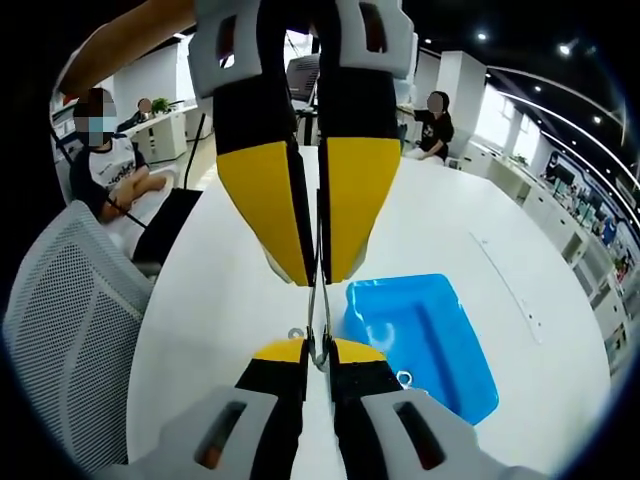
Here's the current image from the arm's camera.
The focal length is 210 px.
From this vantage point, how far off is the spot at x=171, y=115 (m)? About 2.070 m.
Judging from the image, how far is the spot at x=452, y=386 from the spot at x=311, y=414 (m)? About 0.149 m.
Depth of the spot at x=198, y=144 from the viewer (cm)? About 303.9 cm.
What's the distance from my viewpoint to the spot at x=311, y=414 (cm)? About 14.2 cm.
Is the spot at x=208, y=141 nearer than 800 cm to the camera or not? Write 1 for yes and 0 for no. 1
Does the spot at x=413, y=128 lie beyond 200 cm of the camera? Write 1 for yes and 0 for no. 1
